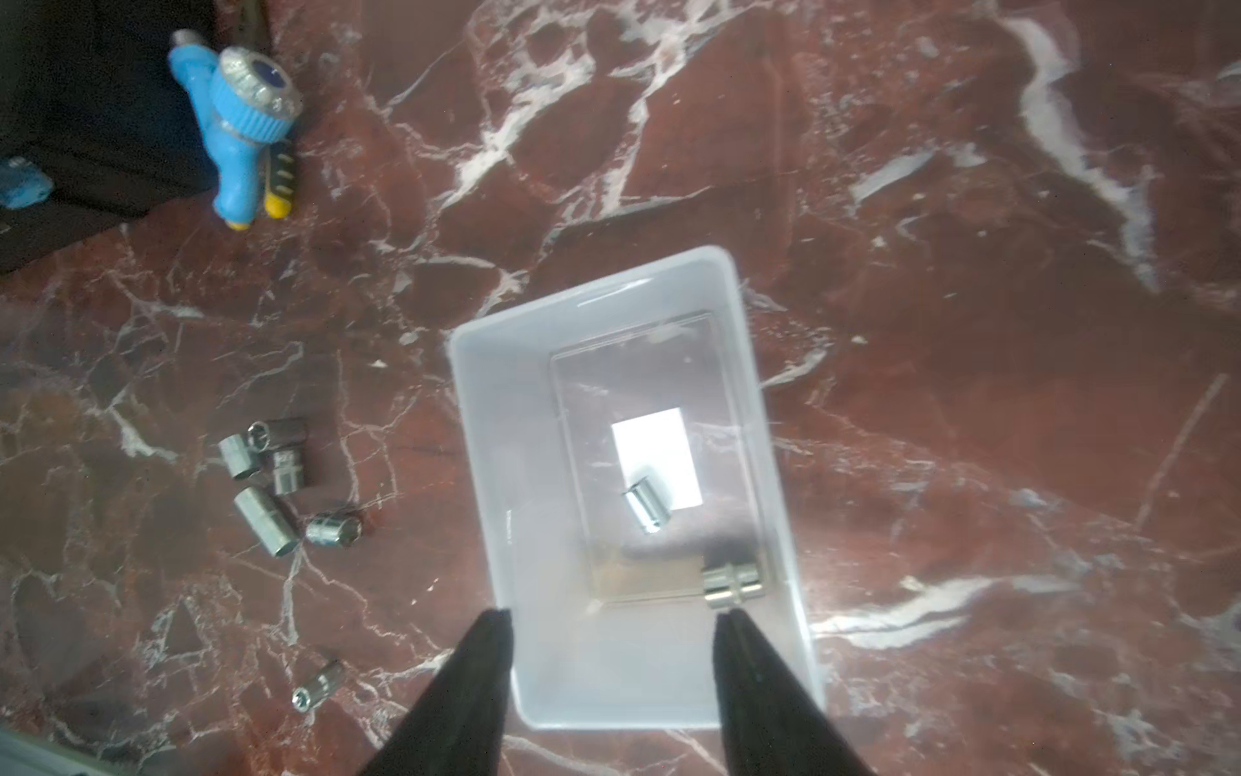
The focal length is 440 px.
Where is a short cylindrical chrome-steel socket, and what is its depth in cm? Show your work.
Position in the image: (256, 505)
Opposite edges: (245, 489), (288, 551)
Size in pixels = sqrt((288 - 245)**2 + (551 - 489)**2) = 75 px
True size ~ 5.0 cm
Depth = focal length * true size / size in pixels = 440 * 5.0 / 75 = 29.3 cm
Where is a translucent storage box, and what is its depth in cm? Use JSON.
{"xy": [609, 378], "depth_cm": 22.6}
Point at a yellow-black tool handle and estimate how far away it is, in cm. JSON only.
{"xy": [282, 163], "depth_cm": 27.7}
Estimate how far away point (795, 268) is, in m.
0.201
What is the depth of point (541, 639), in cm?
18.3
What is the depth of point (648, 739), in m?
0.226
